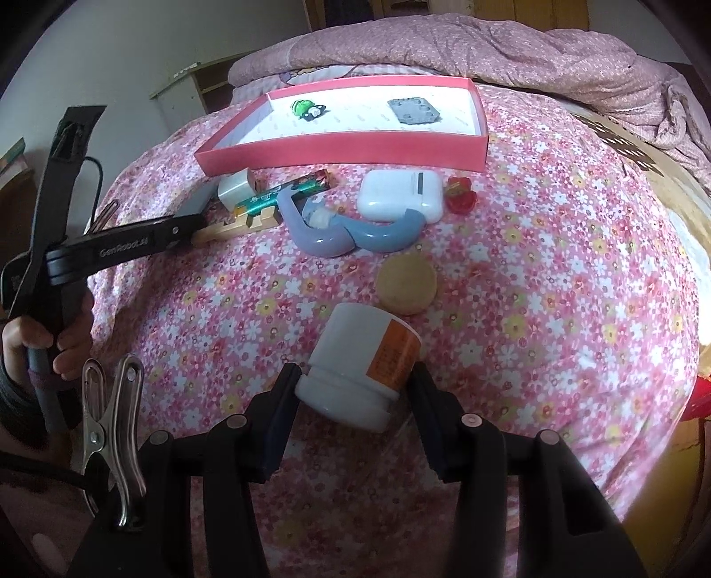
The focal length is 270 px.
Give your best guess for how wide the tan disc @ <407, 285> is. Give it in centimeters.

Something like 3.2 cm.

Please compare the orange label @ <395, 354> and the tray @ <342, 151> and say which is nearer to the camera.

That would be the orange label.

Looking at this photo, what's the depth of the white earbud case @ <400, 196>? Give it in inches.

Close to 6.1 in.

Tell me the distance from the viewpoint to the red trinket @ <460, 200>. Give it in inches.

6.1 in or so.

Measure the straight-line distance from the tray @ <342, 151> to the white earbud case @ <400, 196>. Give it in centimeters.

7.8 cm

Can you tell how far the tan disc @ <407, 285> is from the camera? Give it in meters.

I'd estimate 0.135 m.

